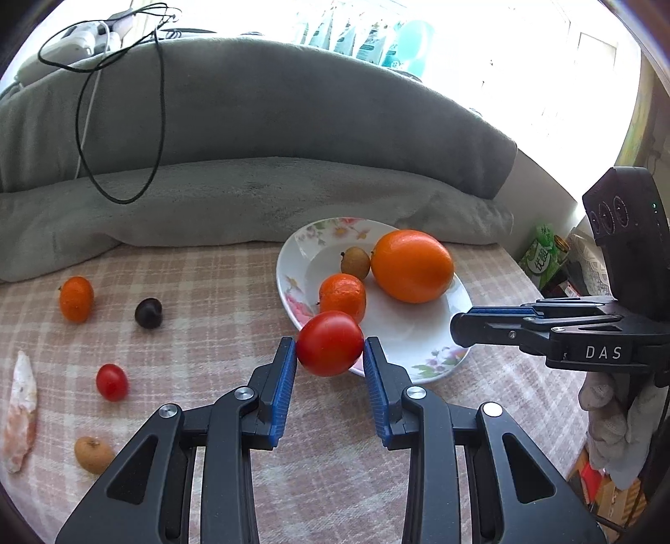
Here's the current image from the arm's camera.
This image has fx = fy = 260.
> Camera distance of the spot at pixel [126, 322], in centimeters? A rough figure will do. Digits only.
15
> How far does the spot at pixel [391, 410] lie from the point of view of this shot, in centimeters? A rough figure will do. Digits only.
7
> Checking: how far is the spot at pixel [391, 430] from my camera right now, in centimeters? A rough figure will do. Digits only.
7
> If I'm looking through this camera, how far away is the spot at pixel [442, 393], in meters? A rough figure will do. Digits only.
0.18
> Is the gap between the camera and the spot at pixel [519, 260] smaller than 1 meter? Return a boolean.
true
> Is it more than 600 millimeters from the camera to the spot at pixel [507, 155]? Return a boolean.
false
